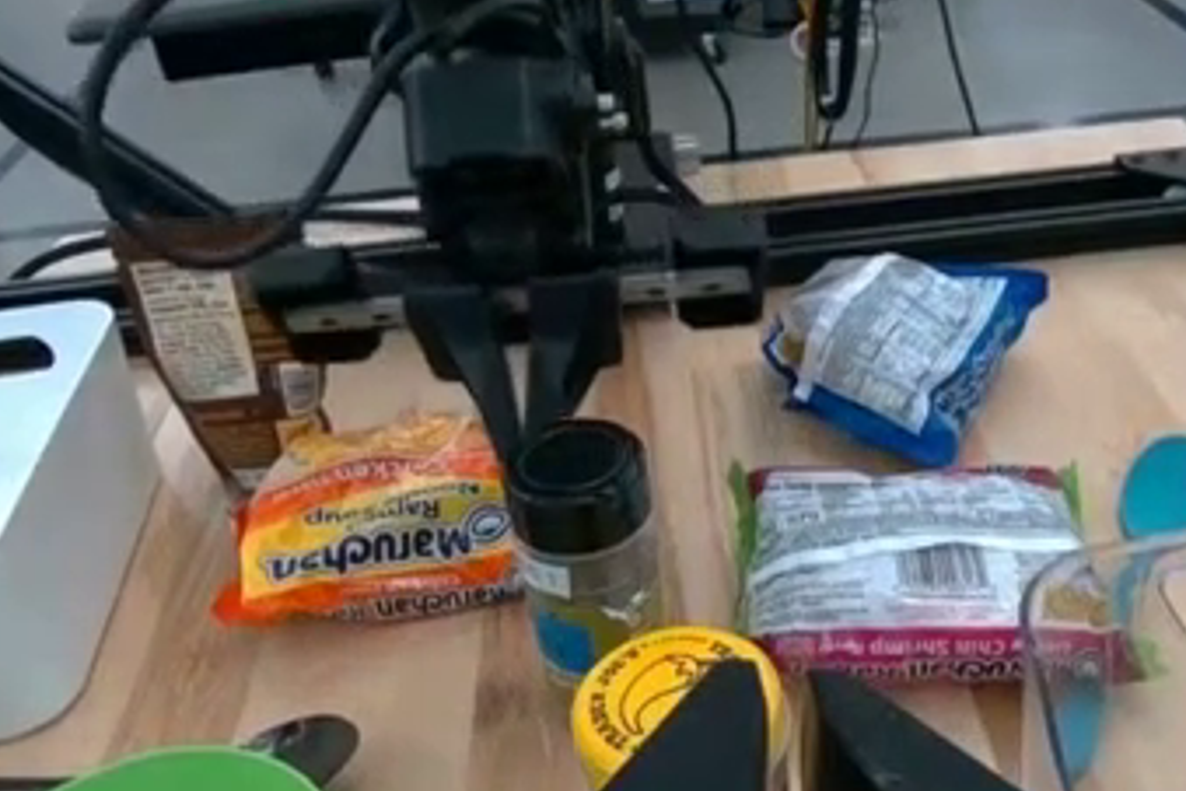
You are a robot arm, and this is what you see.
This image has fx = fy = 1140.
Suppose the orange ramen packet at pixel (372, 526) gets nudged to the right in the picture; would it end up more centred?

yes

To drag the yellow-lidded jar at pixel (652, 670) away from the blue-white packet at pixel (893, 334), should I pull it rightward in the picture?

no

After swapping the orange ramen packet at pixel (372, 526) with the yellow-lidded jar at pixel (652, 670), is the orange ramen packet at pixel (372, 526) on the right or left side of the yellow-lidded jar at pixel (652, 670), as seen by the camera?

right

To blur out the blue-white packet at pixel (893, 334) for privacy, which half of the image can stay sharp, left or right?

left

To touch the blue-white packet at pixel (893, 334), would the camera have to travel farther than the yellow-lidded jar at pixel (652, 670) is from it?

yes

